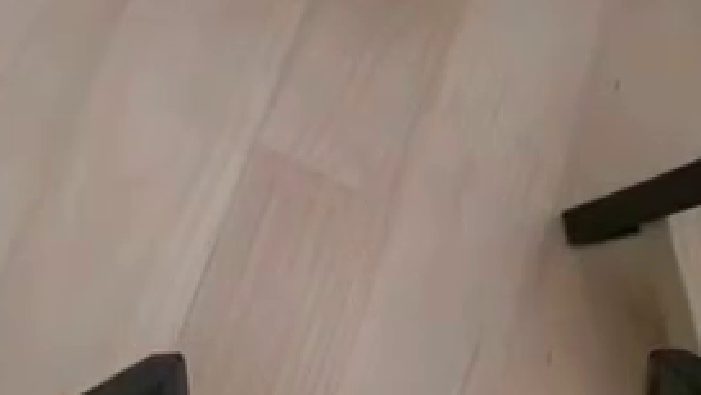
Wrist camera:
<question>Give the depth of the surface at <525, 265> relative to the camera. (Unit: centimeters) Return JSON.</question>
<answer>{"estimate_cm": 25.2}</answer>
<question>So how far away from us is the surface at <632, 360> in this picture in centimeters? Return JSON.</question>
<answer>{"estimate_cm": 25.7}</answer>
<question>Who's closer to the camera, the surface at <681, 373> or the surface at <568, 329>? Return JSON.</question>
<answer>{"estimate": "surface at <681, 373>"}</answer>
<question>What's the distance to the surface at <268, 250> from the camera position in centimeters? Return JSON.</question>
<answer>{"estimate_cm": 22.8}</answer>
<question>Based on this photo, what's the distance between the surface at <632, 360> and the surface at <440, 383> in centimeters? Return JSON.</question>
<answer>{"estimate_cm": 6.5}</answer>
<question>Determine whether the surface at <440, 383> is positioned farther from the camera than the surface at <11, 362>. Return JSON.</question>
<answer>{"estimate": true}</answer>
